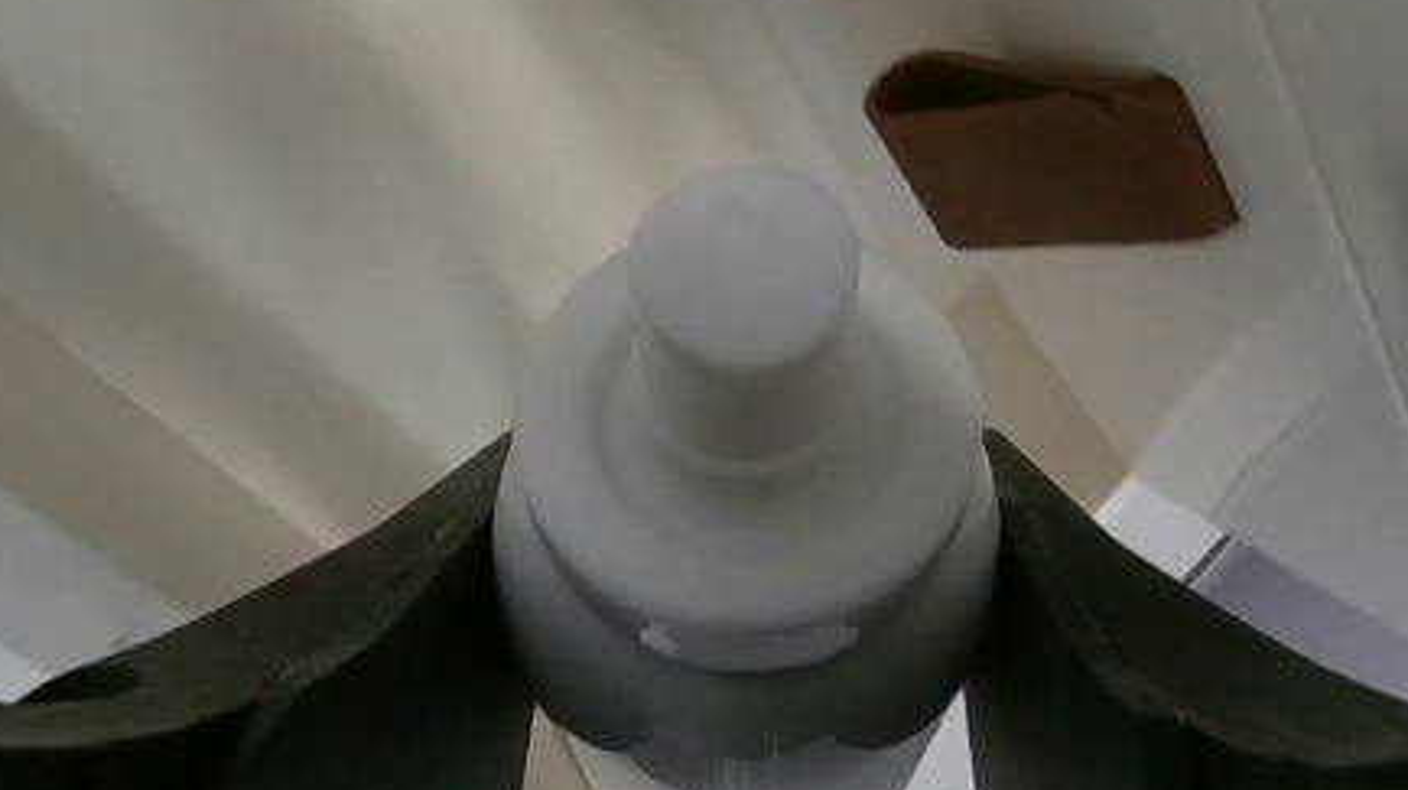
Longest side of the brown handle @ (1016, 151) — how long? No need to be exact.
3 cm
